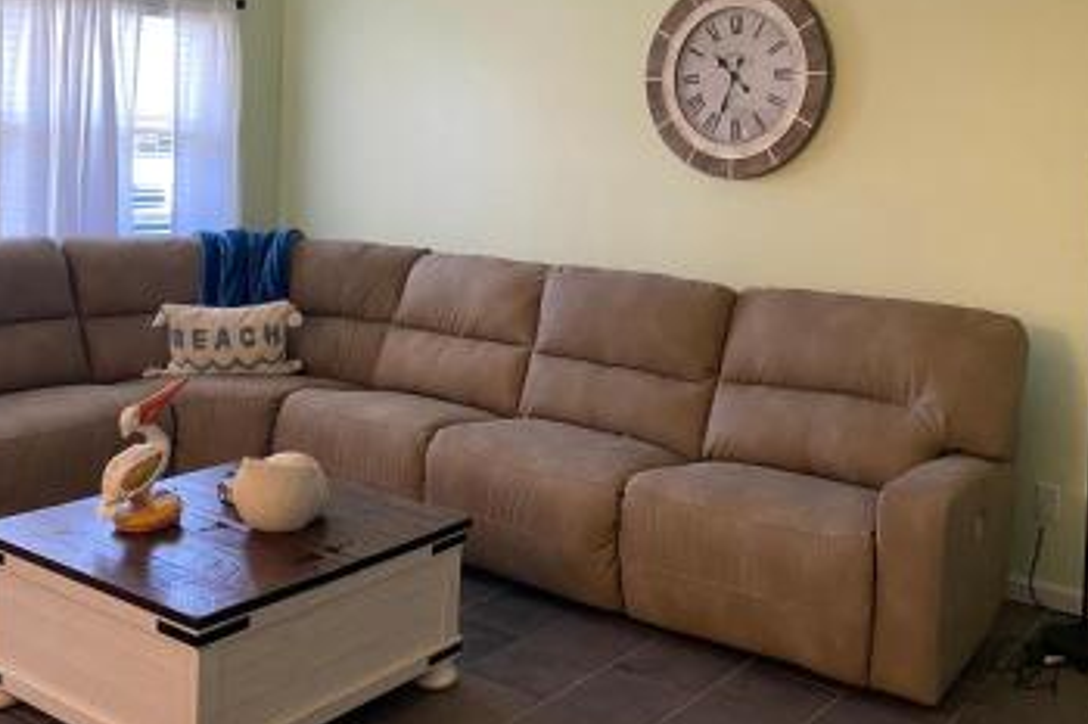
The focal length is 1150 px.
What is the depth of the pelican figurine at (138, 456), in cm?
275.2
